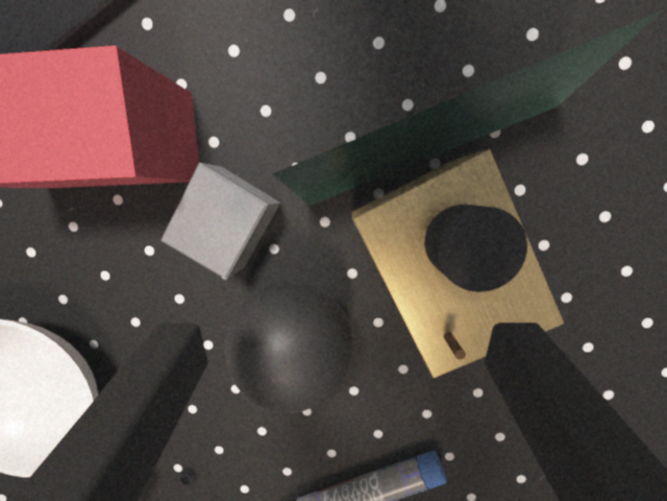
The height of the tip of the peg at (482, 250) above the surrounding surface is 0.023 m.
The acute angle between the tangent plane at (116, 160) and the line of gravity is 90°.
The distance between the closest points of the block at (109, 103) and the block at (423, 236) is 0.093 m.
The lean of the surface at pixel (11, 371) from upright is 90°.
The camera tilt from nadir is 11°.
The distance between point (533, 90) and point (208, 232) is 0.164 m.
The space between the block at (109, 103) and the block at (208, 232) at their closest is 0.007 m.
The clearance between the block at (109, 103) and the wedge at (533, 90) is 0.059 m.
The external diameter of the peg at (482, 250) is 0.032 m.
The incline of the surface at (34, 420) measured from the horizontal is 22°.
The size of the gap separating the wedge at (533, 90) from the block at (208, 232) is 0.015 m.
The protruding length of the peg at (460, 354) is 0.017 m.
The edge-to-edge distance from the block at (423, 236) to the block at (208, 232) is 0.043 m.
